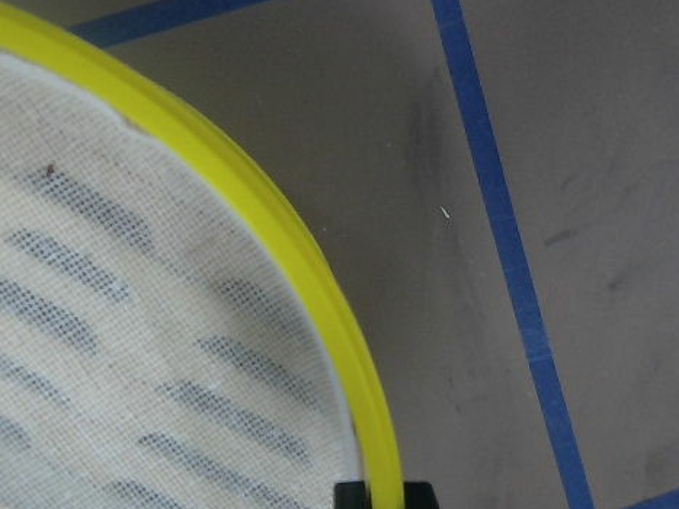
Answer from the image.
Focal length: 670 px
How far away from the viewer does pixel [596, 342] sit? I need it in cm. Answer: 26.3 centimetres
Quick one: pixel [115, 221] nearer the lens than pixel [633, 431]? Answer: yes
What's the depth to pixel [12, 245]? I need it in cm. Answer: 16.2 centimetres
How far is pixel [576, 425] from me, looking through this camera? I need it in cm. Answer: 26.6 centimetres
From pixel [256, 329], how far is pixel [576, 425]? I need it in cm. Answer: 15.9 centimetres
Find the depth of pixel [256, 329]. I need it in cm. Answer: 16.7 centimetres
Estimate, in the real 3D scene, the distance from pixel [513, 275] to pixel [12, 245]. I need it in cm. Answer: 17.4 centimetres
